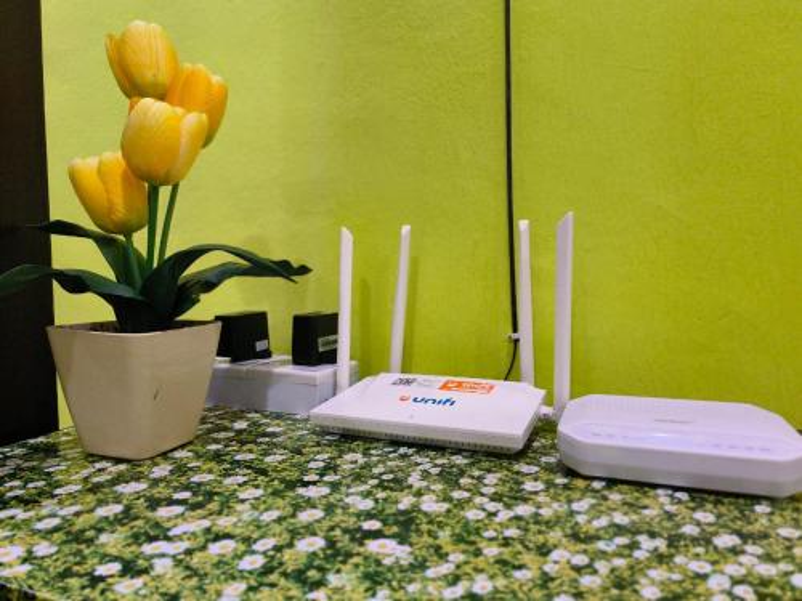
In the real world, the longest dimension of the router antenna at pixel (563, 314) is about 178 mm.
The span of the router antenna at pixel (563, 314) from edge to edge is 13 mm.
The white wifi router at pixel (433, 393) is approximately 212 mm in width.
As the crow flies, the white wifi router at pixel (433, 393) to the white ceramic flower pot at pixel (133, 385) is 260 mm.
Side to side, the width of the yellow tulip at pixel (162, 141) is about 64 mm.
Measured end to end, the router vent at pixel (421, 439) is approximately 158 mm.
